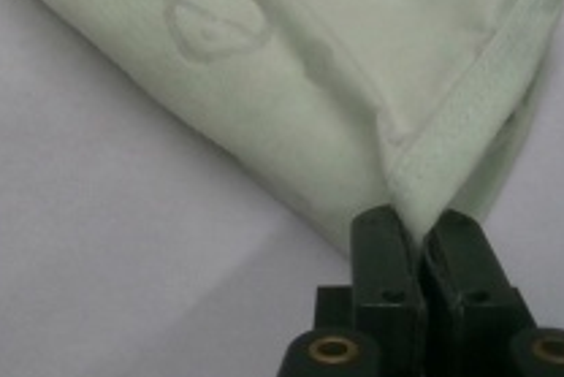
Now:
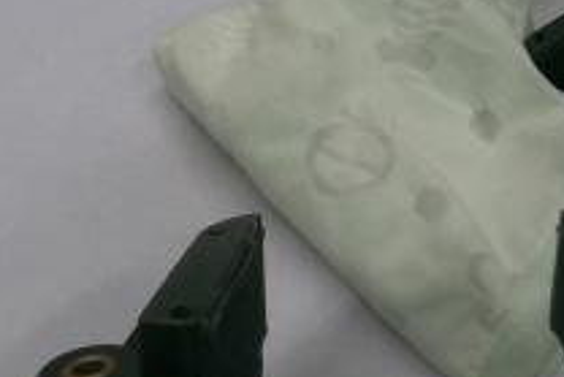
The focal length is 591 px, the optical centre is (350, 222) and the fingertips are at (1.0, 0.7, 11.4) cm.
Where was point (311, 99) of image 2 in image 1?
out of view
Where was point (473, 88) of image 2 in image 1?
out of view
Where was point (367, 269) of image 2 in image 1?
[255, 144]
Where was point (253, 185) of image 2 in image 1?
[105, 58]
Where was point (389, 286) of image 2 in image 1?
[282, 160]
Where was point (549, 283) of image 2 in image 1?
[439, 142]
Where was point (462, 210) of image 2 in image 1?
[357, 62]
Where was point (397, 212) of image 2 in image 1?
[283, 78]
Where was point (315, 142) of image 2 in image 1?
out of view
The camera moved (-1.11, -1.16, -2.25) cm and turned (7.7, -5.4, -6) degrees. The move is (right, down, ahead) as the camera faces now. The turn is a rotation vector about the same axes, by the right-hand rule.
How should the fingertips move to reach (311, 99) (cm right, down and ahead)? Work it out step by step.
Match in image 1: out of view, so can't triangulate
Depth by eye ≈ 15.0 cm
Right of the camera = (x − centre x) × depth ÷ focal length = (311 − 350) × 15.0 ÷ 591 = -1.0 cm
Down from the camera = (y − centre y) × depth ÷ focal length = (99 − 222) × 15.0 ÷ 591 = -3.1 cm
Offset = (right, down, depth) − fingertips = (-1.0, -3.1, 15.0) − (1.0, 0.7, 11.4) = (-2.0, -3.8, 3.6) cm
If I closed now, would that point be between the fingertips? no
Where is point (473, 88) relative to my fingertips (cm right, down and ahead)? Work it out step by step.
Match in image 1: out of view, so can't triangulate
Depth by eye ≈ 15.3 cm
Right of the camera = (x − centre x) × depth ÷ focal length = (473 − 350) × 15.3 ÷ 591 = 3.2 cm
Down from the camera = (y − centre y) × depth ÷ focal length = (88 − 222) × 15.3 ÷ 591 = -3.5 cm
Offset = (right, down, depth) − fingertips = (3.2, -3.5, 15.3) − (1.0, 0.7, 11.4) = (2.2, -4.2, 3.9) cm
If I closed now, would that point be between the fingertips? no
